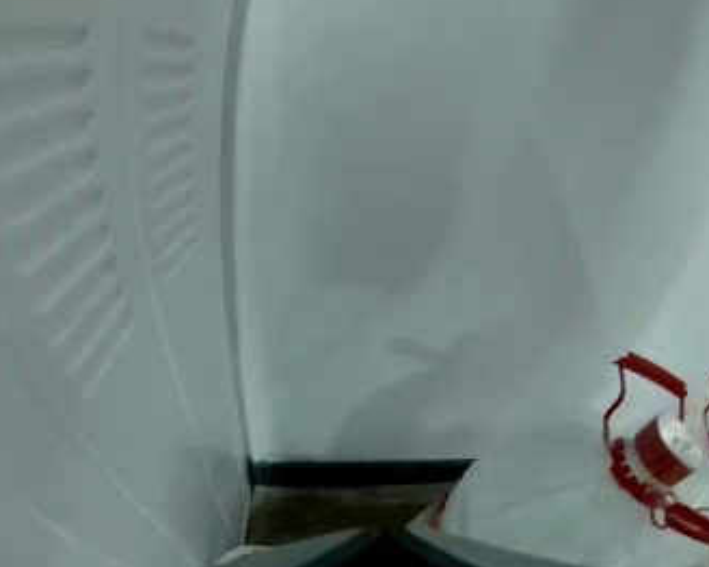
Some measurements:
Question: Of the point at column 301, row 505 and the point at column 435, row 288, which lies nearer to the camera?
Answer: the point at column 435, row 288

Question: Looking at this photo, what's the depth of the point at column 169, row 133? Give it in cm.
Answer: 13.8 centimetres

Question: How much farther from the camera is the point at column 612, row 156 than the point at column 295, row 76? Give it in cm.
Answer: 3.8 centimetres

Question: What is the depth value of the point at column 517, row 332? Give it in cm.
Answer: 36.8 centimetres

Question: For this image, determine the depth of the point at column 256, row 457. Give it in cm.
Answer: 46.1 centimetres

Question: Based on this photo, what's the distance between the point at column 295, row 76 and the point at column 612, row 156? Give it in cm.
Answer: 28.0 centimetres

